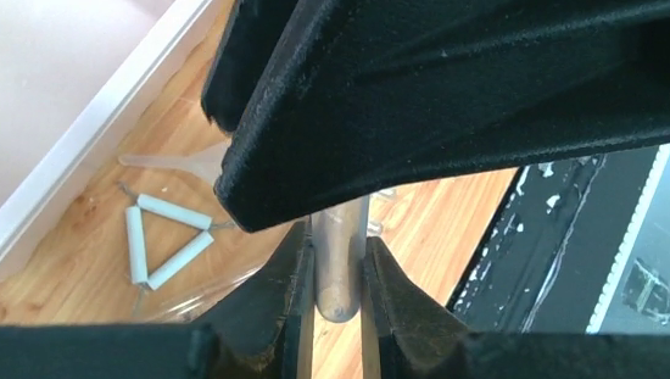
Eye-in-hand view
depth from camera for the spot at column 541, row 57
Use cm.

approx. 7.9 cm

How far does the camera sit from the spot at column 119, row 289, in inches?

approx. 14.8 in

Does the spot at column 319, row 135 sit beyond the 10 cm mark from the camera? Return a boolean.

false

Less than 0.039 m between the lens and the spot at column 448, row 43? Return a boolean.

false

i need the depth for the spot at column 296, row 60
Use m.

approx. 0.070 m

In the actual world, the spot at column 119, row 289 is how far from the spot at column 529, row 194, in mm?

approx. 350 mm

